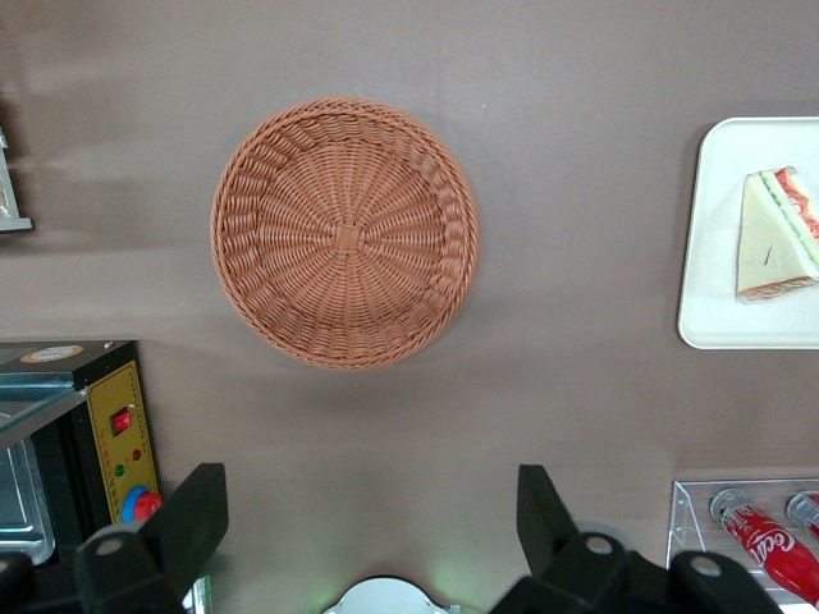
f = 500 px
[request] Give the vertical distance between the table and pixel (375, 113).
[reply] 5.6 cm
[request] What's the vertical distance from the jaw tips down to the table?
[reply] 44.9 cm
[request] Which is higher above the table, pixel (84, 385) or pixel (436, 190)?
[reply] pixel (84, 385)
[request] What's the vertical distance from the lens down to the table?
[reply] 59.4 cm
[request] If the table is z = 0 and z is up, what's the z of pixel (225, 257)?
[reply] 4.9 cm
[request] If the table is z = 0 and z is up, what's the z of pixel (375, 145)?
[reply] 1.6 cm
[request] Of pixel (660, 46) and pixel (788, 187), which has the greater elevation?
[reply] pixel (788, 187)
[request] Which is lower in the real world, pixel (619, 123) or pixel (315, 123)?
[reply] pixel (619, 123)
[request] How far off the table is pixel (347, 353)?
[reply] 4.3 cm
